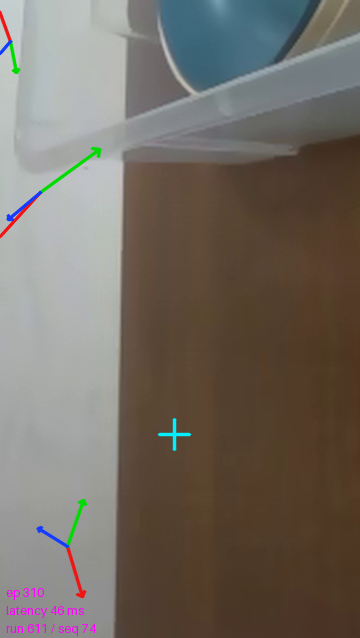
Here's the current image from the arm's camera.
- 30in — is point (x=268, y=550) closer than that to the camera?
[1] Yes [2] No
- [1] Yes
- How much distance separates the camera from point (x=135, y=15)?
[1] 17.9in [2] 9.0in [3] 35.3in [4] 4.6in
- [1] 17.9in
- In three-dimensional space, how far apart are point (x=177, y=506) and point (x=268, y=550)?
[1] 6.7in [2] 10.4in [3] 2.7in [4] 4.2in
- [4] 4.2in
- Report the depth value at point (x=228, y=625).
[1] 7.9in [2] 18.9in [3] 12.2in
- [2] 18.9in
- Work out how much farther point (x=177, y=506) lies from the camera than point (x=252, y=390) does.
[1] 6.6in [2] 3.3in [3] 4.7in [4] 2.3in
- [2] 3.3in
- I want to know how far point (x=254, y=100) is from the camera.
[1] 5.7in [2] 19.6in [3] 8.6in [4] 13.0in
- [3] 8.6in
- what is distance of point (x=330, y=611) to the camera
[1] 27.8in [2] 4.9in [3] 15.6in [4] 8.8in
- [3] 15.6in
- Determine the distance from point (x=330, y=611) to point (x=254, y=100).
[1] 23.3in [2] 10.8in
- [2] 10.8in
